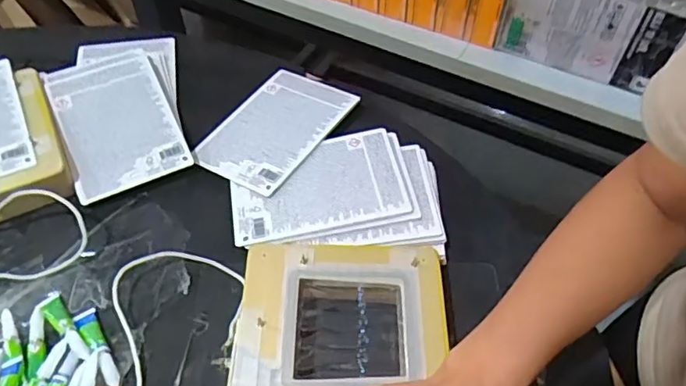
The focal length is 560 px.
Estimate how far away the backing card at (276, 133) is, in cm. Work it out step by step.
Edges: (195, 160), (359, 98)
Real size ≈ 19.3 cm
Size in the image = √((359 − 195)² + (160 − 98)²) = 175 px
Distance from the camera = focal length × real size / size in the image = 560 × 19.3 / 175 = 61.8 cm
